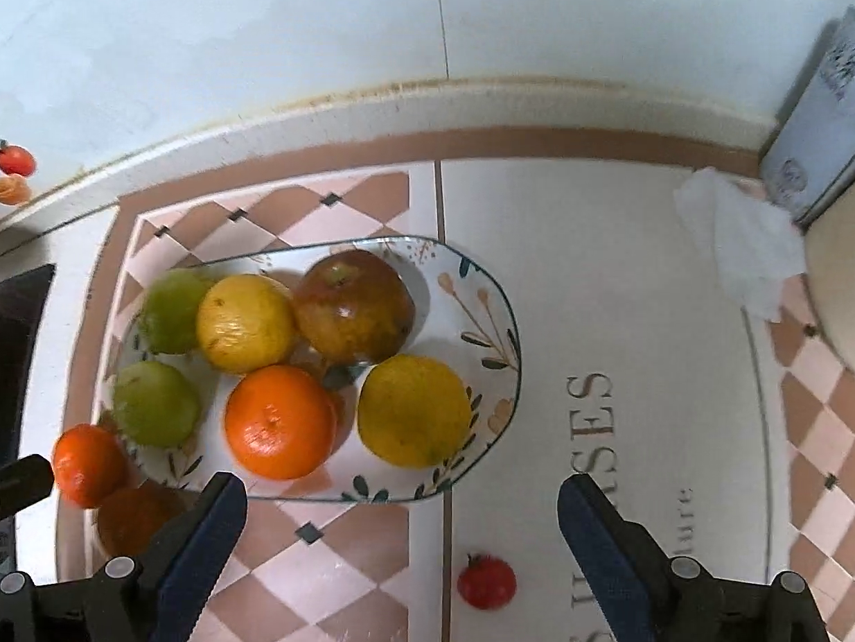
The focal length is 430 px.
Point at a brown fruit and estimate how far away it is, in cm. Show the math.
Pixel: (355, 310)
Endpoints: (304, 336), (403, 282)
Span in pixels = sqrt((403 - 304)**2 + (336 - 282)**2) = 113 px
Actual span ~ 5.8 cm
Distance = focal length * actual span / span in pixels = 430 * 5.8 / 113 = 22.1 cm
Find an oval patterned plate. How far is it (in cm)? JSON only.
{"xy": [466, 326], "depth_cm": 24.9}
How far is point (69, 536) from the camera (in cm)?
25.9
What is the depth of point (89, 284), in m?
0.33
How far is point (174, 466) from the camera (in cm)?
24.5
